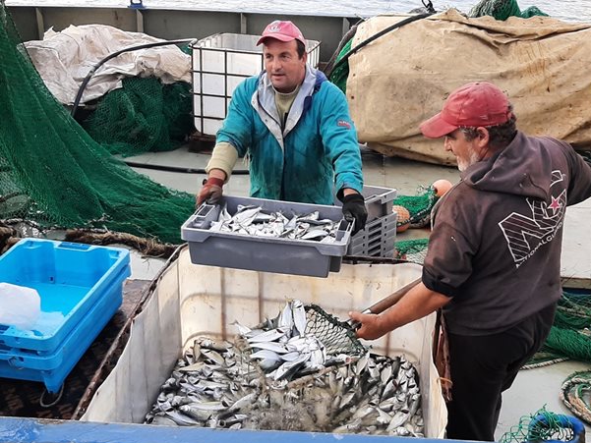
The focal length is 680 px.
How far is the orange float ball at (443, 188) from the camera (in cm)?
685.5
